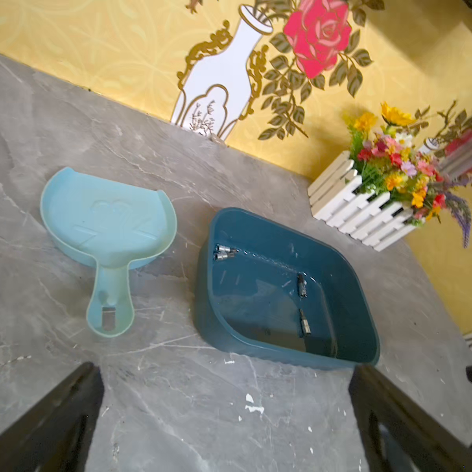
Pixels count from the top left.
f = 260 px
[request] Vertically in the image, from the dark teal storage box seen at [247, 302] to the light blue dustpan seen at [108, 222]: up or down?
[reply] Up.
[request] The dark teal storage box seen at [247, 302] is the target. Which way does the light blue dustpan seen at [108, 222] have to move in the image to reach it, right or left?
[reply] Right.
